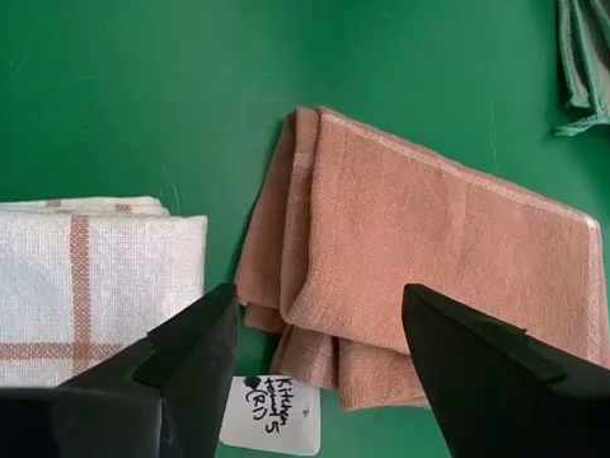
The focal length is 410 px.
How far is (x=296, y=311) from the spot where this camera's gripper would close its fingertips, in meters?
0.05

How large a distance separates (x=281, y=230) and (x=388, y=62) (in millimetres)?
127

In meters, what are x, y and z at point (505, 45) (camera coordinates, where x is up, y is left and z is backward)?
(0.122, -0.133, -0.276)

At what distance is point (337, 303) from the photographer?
0.520ft

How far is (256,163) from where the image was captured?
21.4 cm

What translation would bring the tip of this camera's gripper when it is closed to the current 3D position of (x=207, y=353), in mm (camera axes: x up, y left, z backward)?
(-3, 24, 35)

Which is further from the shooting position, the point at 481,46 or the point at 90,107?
the point at 481,46

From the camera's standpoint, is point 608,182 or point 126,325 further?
point 608,182

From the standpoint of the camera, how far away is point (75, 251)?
14.9 cm

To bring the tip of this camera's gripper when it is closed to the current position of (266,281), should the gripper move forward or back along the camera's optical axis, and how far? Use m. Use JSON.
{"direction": "forward", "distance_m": 0.080}

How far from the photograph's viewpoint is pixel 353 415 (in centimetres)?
21.0

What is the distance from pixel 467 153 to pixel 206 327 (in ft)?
0.73

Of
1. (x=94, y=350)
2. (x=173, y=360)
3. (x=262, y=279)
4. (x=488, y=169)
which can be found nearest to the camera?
(x=173, y=360)

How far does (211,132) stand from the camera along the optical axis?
20.9 cm

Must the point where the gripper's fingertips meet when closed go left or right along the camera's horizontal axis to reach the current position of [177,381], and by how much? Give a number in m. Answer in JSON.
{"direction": "left", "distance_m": 0.025}

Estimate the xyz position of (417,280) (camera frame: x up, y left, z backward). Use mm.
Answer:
(-23, -50, -185)

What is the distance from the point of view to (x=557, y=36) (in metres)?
0.29

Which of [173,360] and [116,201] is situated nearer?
[173,360]

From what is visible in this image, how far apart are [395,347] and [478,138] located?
15.6 cm

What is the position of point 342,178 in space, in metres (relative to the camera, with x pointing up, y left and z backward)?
(0.023, -0.017, -0.185)

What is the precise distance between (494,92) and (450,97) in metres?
0.04

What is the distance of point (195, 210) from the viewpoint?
20.1 cm

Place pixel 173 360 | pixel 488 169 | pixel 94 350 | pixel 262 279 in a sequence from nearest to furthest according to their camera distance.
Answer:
pixel 173 360 → pixel 94 350 → pixel 262 279 → pixel 488 169

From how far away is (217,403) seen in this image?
0.08m

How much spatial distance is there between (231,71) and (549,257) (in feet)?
0.65

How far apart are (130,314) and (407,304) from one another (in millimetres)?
106

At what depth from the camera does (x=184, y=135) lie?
20.5cm
